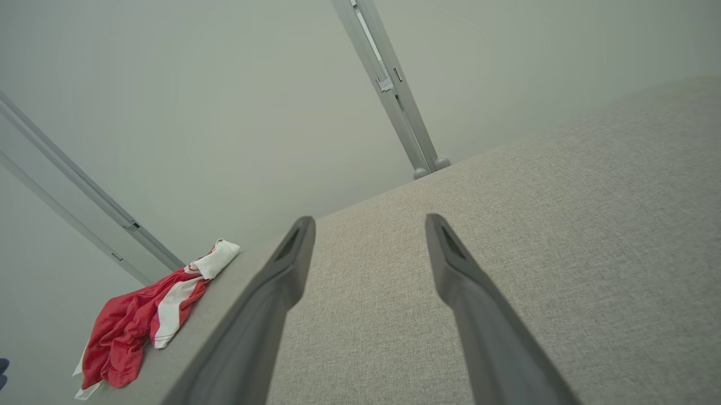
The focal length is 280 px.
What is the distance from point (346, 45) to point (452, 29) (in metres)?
0.241

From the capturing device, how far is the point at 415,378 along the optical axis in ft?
0.674

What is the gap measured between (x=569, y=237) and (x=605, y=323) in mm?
80

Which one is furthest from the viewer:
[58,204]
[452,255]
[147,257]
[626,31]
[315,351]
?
[147,257]

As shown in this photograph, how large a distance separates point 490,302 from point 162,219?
45.69 inches

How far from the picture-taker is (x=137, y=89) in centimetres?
73.5

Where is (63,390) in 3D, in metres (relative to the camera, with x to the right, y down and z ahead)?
(-0.747, 0.475, 0.642)

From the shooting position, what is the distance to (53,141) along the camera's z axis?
0.841 metres

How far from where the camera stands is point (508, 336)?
0.209 ft

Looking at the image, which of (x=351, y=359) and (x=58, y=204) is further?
(x=58, y=204)

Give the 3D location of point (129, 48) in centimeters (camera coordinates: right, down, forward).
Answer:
(-59.2, -39.4, 68.2)

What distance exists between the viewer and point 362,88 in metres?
0.687

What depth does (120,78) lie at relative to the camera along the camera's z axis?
2.373 feet

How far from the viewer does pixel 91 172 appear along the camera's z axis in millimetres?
891

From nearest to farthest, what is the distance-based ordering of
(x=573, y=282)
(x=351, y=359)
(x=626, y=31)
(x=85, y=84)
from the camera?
(x=573, y=282) < (x=351, y=359) < (x=626, y=31) < (x=85, y=84)

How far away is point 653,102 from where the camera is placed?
1.095 feet

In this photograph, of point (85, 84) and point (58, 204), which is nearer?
point (85, 84)

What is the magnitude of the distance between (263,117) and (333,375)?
0.676 meters

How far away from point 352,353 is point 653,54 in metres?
0.887

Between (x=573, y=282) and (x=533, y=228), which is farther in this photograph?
(x=533, y=228)

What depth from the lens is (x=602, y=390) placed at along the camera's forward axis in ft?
0.495

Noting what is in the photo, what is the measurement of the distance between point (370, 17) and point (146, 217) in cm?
98.2

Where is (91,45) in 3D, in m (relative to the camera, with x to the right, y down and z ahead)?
(-0.703, -0.409, 0.684)
